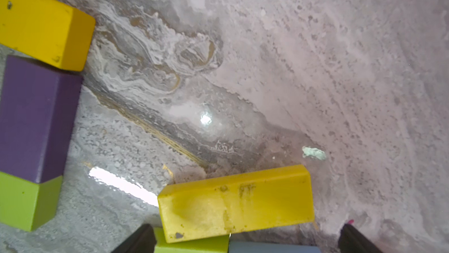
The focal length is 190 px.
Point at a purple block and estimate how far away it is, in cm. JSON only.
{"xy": [40, 89], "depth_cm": 10.0}
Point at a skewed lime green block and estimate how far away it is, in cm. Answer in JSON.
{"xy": [20, 203], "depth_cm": 10.8}
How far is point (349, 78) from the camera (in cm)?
11.5
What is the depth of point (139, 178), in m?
0.12
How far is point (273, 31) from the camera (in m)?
0.11
